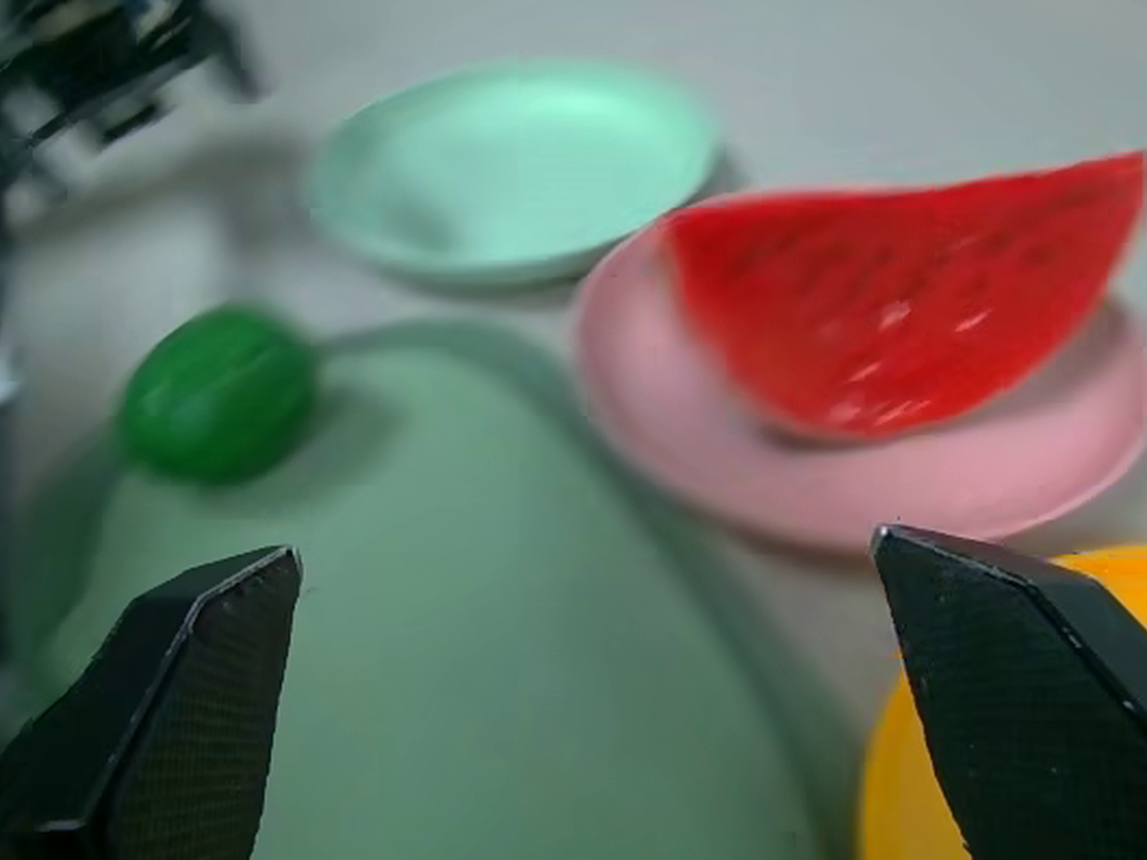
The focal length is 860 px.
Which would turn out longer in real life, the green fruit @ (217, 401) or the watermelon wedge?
the watermelon wedge
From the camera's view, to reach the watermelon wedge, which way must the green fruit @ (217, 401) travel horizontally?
right
